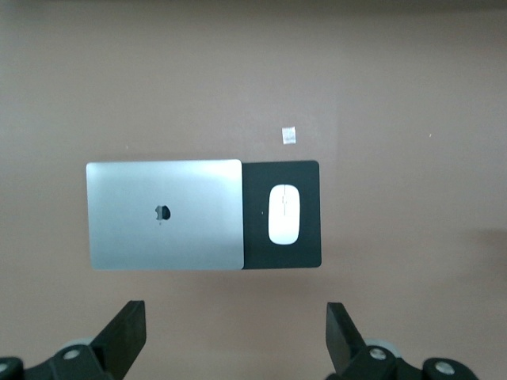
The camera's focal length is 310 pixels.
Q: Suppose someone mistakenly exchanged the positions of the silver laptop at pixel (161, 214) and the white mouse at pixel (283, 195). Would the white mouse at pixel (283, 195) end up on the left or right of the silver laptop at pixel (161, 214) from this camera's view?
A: left
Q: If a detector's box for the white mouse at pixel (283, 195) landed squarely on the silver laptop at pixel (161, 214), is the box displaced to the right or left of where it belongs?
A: left
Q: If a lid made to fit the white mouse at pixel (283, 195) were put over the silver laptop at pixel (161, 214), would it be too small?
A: yes
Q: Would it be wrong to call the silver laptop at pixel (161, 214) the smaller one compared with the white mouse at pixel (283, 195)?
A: yes
